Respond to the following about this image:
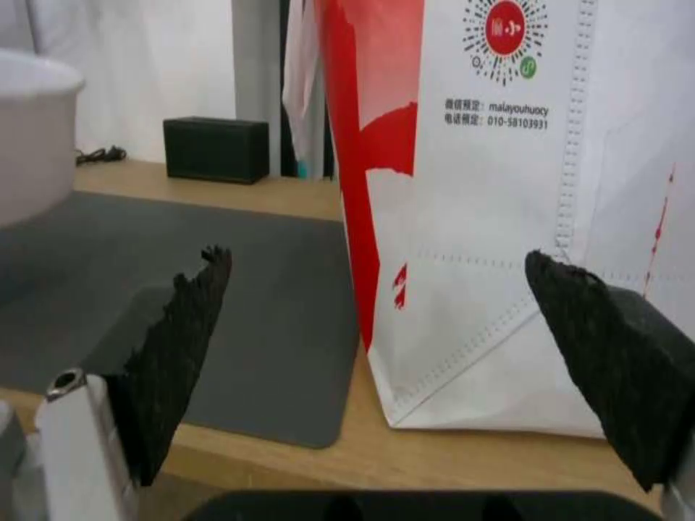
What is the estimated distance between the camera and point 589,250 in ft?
0.678

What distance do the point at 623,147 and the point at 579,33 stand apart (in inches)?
2.10

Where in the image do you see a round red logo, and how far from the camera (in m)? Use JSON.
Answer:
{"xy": [505, 32], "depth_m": 0.191}

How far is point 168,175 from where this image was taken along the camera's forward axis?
799mm

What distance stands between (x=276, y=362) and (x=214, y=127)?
580mm

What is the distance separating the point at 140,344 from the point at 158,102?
0.986 m

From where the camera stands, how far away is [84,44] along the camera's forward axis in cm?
89.7

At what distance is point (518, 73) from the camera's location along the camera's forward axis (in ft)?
0.634

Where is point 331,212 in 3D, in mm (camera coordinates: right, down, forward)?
(-32, -65, 650)

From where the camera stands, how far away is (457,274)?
21.9 centimetres

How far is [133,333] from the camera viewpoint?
78 millimetres

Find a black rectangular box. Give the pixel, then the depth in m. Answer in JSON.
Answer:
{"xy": [216, 148], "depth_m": 0.770}

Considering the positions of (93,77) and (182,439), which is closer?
(182,439)

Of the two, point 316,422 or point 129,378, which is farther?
point 316,422

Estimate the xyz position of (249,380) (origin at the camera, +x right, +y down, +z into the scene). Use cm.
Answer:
(-8.1, 7.4, 28.6)

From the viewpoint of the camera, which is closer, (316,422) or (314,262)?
(316,422)

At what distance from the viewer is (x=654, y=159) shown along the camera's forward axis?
0.195 meters

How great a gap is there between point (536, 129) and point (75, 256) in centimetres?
53.5

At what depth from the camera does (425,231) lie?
0.710 feet
